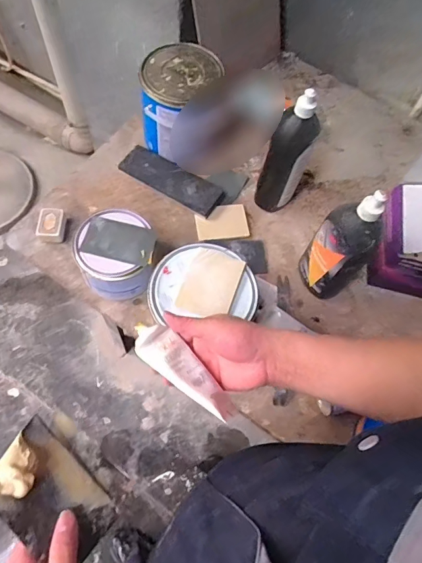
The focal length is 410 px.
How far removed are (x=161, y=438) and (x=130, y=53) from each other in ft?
3.87

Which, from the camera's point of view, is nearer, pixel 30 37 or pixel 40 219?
pixel 40 219

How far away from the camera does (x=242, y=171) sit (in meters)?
0.92

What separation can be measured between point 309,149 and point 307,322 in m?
0.31

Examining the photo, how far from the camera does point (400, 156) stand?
97.9 cm

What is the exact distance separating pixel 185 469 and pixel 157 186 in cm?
93.2

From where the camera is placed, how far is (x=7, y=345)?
143.4 centimetres

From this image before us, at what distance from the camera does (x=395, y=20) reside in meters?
0.99

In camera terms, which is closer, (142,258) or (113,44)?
(142,258)

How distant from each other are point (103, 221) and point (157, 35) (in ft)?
2.12

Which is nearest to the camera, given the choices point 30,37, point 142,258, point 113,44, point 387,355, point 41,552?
point 41,552

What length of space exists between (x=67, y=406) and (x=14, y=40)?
184.5 centimetres

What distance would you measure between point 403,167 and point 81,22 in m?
1.00

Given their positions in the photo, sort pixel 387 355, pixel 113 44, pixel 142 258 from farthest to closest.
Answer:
pixel 113 44 > pixel 142 258 > pixel 387 355

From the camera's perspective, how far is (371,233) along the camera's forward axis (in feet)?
1.93

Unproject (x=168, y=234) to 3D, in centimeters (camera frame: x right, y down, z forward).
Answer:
(-8.5, -9.5, 81.4)

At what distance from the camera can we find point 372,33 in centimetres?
104.8

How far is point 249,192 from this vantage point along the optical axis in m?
0.86

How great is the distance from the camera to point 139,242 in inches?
26.62

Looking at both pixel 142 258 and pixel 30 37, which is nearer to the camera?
pixel 142 258

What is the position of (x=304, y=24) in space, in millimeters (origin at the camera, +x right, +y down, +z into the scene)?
(264, -728, 1146)

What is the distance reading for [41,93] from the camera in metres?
2.10

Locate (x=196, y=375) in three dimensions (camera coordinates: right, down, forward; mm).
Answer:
(-15, 100, 431)
